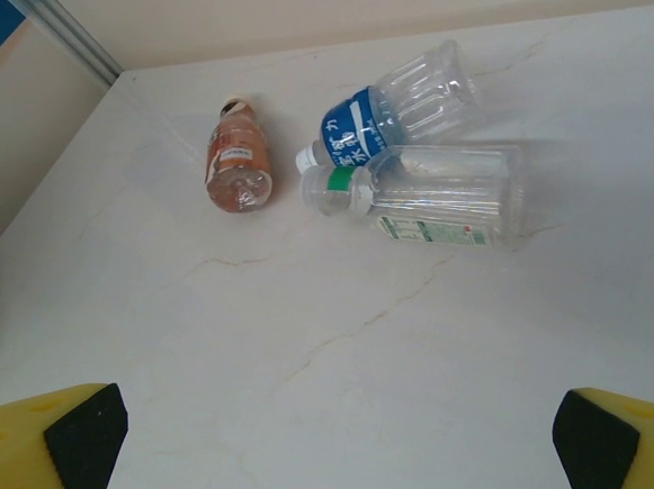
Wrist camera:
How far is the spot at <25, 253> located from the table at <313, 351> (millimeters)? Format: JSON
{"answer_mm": 457}
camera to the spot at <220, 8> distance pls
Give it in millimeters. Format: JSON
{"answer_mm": 548}
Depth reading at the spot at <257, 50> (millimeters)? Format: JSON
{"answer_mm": 585}
